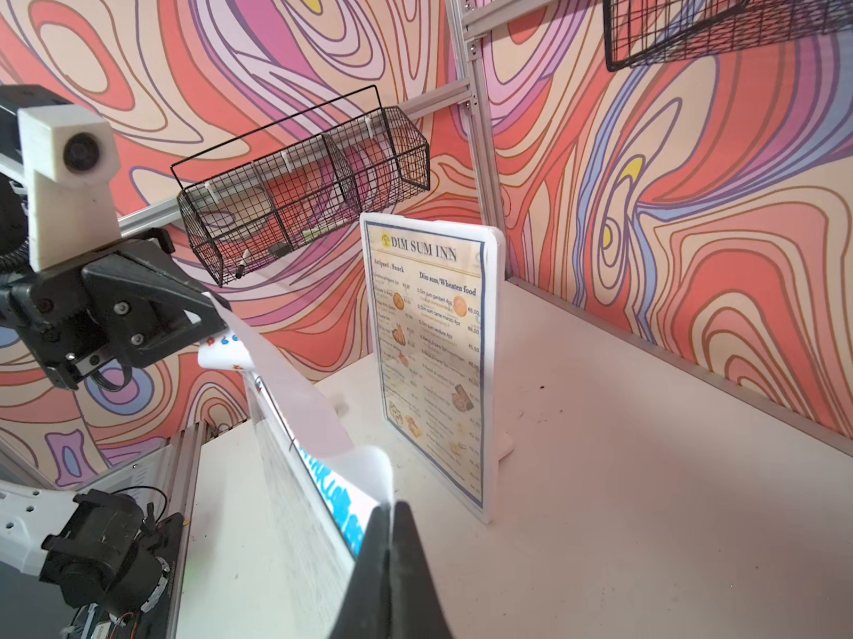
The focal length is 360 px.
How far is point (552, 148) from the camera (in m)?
0.603
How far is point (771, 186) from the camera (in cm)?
37.1
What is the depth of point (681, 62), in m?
0.399
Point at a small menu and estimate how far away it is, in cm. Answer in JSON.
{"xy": [424, 267], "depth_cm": 37.8}
